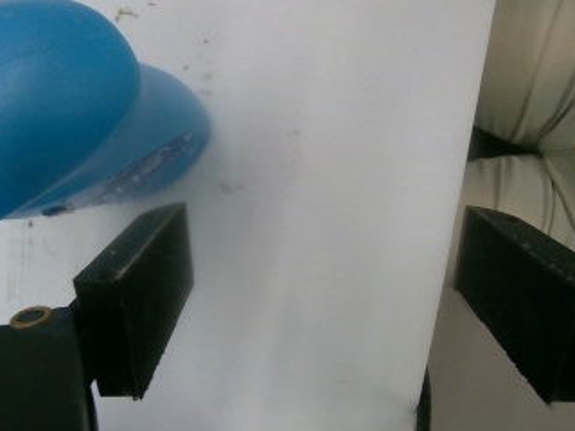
Question: Which one is farther, camera-wise: pixel (139, 245) or pixel (51, 212)?
Answer: Pixel (51, 212).

Question: Say the depth of pixel (40, 97).
Answer: Roughly 10.2 centimetres from the viewpoint.

Question: Which one is closer up, pixel (96, 286) or pixel (236, 92)?
Answer: Pixel (96, 286).

Question: How far off is pixel (40, 97) from pixel (460, 29)?
Answer: roughly 25.6 centimetres

Question: Length of the straight line joining pixel (96, 286) and pixel (139, 245)?
Answer: ~1.3 centimetres

Question: What's the camera's distance to pixel (191, 413)?
Answer: Somewhere near 28.6 centimetres.

